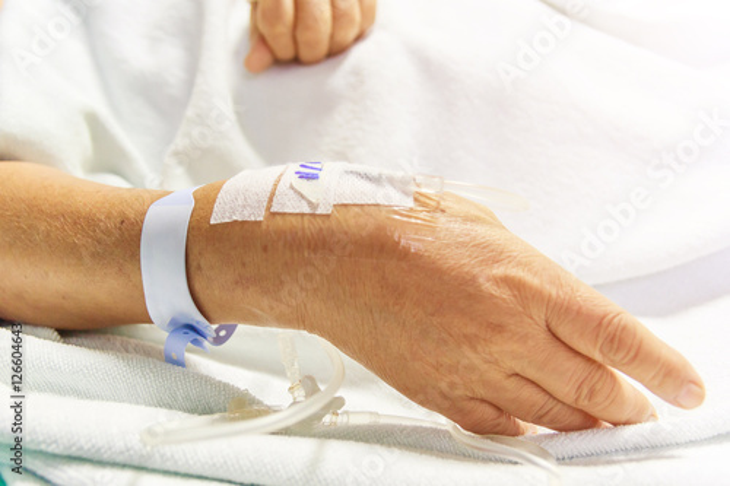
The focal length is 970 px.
What's the actual width across the hospital wristband?
A: 1.6 centimeters B: 2.8 centimeters
A
Distance of the hospital wristband from the lens?
A: 56.2 centimeters B: 34.3 centimeters C: 92.0 centimeters D: 20.9 centimeters
B
